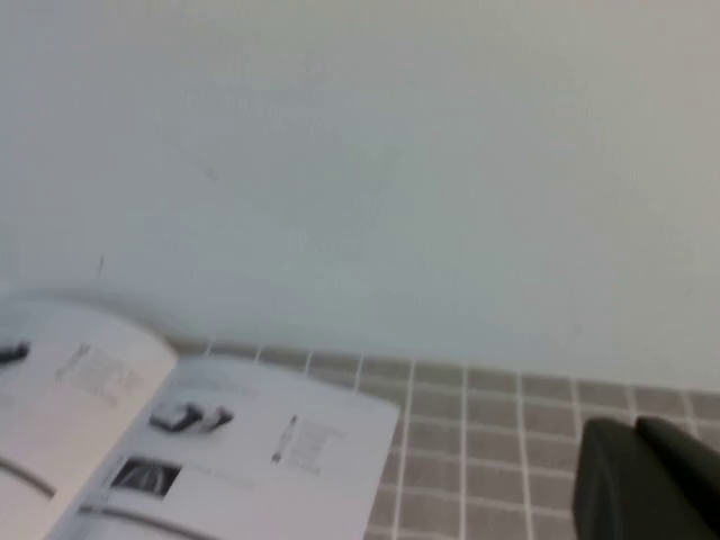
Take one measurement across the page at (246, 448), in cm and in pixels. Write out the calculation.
Real size ~ 21.3 cm
Opposite edges: (120, 448), (388, 448)
Size in pixels = 388 - 120 = 268 px
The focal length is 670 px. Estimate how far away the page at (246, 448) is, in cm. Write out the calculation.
Distance = focal length * real size / size in pixels = 670 * 21.3 / 268 = 53.2 cm
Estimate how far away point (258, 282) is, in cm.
61.4
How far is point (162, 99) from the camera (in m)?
0.50
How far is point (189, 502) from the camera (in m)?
0.49
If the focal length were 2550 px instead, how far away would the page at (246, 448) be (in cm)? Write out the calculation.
Distance = focal length * real size / size in pixels = 2550 * 21.3 / 268 = 202.7 cm
